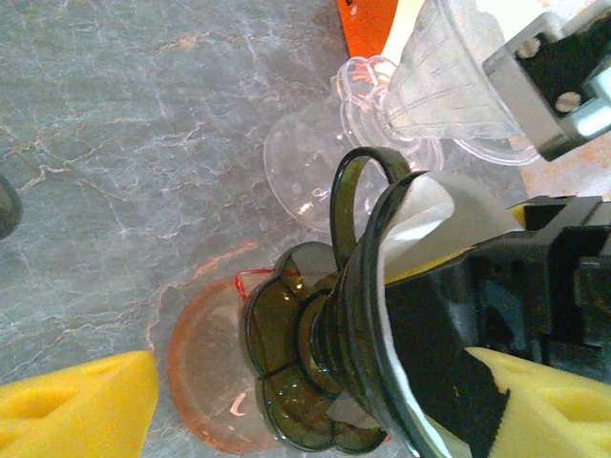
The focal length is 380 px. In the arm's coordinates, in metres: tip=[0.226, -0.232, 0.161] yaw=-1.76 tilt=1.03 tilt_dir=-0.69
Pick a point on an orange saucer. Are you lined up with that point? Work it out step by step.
Orange saucer: at (205, 382)
Going straight down, the gripper lands at: (138, 378)
Gap right in the image ≈ 0.037 m
Gap up in the image ≈ -0.002 m
Image right, in the arm's axes = (cos(yaw), sin(yaw)) = (cos(-1.76), sin(-1.76)) = (-0.188, -0.982)
Image up, in the arm's axes = (-sin(yaw), cos(yaw)) = (0.982, -0.188)
Move = gap right × image right + gap up × image up = 0.037 × (-0.188, -0.982) + (-0.002) × (0.982, -0.188) = (-0.009, -0.036) m
Target = tip + move = (0.226, -0.232) + (-0.009, -0.036) = (0.217, -0.268) m
Length of the move = √((-0.009)² + (-0.036)²) = 0.037 m
Lined up (within 0.02 m)? 0.037 ≥ 0.02, so no
